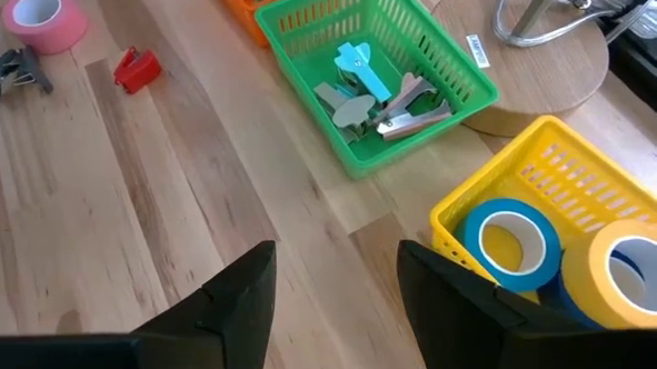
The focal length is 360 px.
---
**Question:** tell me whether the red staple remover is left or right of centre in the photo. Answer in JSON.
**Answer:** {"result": "left"}

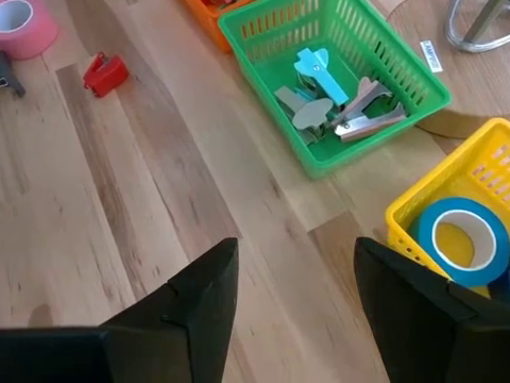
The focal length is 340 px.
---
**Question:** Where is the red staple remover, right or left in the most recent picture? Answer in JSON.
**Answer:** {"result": "left"}

